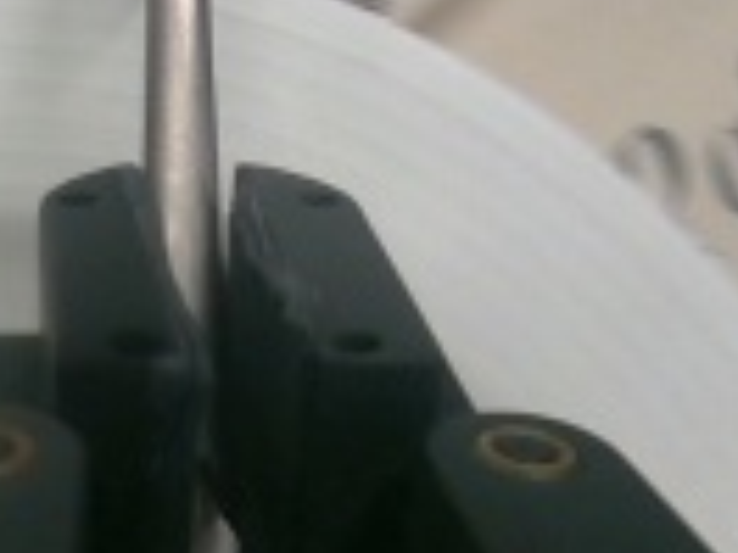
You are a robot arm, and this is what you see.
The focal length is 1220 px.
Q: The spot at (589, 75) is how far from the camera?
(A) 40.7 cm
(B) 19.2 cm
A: B
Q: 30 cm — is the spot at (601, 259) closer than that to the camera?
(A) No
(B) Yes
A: B
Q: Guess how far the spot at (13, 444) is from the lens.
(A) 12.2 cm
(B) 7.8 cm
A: B
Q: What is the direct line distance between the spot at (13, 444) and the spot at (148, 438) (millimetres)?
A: 10 mm
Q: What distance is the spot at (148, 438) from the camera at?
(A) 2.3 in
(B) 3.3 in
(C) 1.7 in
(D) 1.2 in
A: B
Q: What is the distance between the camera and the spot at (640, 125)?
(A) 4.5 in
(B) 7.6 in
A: B
